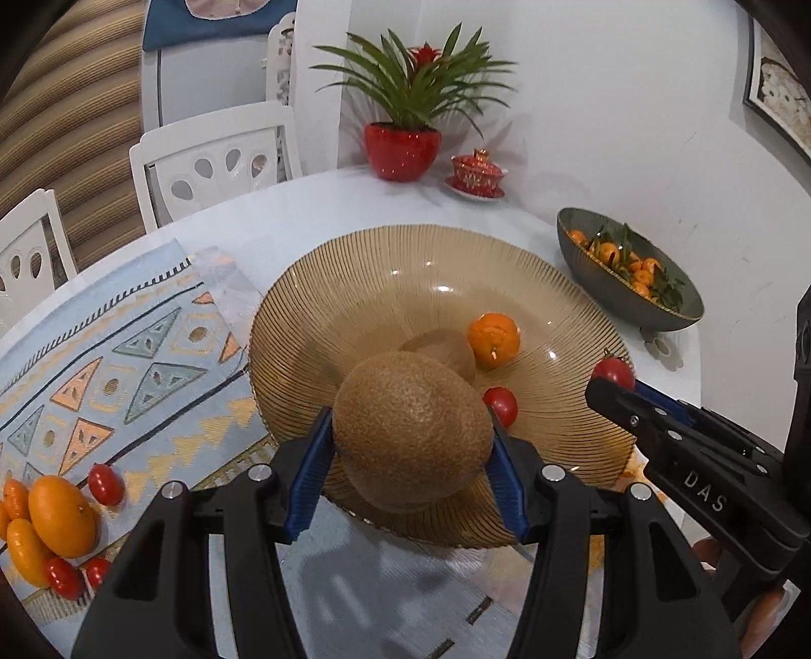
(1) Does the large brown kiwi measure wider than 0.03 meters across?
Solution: yes
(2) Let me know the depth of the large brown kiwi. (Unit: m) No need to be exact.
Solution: 0.08
